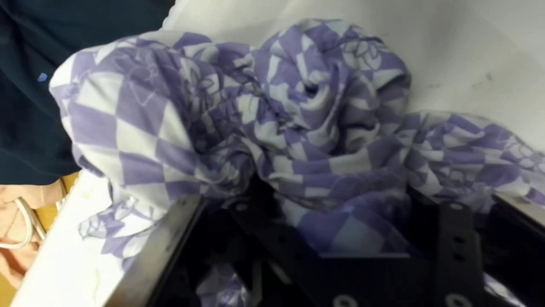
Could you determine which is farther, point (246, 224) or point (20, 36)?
point (20, 36)

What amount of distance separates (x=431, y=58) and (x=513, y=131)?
5.2cm

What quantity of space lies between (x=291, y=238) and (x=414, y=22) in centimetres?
11.8

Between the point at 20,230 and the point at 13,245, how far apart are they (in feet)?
0.068

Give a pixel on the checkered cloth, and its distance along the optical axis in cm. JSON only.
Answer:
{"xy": [140, 128], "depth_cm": 11.7}

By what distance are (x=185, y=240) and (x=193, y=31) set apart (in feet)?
0.335

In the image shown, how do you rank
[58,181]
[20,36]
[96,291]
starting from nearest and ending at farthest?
[96,291] → [20,36] → [58,181]

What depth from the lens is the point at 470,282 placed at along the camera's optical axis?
0.240ft

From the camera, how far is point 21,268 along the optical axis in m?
0.383

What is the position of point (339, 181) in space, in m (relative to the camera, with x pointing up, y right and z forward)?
(-0.011, 0.025, 0.117)

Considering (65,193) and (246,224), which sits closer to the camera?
(246,224)

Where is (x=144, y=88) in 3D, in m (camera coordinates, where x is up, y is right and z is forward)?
(0.024, -0.048, 0.118)

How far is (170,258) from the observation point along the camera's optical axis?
0.284 feet

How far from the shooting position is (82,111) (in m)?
0.119

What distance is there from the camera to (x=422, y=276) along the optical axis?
0.273ft

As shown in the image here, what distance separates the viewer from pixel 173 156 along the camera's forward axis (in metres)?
0.118

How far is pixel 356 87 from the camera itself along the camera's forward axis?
126mm

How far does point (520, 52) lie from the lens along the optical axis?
0.143 metres
